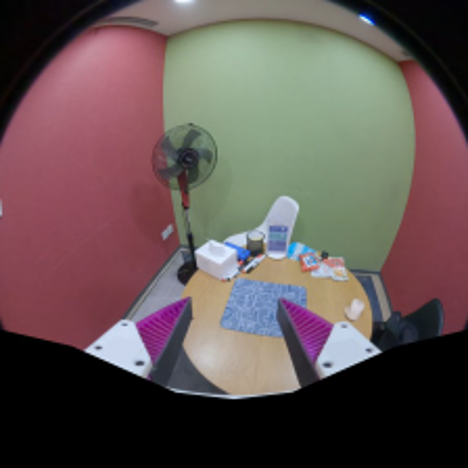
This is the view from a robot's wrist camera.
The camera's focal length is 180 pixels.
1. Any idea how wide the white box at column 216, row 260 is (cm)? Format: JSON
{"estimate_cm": 18.3}
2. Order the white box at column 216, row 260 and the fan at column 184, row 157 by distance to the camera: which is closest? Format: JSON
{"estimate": "white box"}
